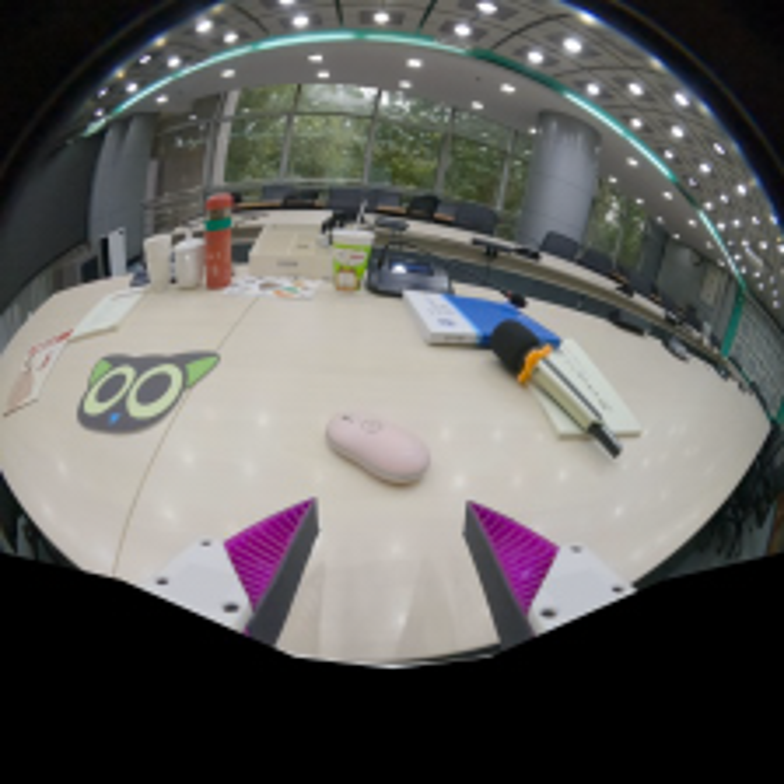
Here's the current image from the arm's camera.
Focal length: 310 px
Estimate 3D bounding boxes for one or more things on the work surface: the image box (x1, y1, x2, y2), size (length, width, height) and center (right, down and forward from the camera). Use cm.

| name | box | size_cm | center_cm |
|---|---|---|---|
| pink computer mouse | [326, 413, 430, 483] | [9.8, 4.5, 2.9] | [-1.5, 5.5, 28.3] |

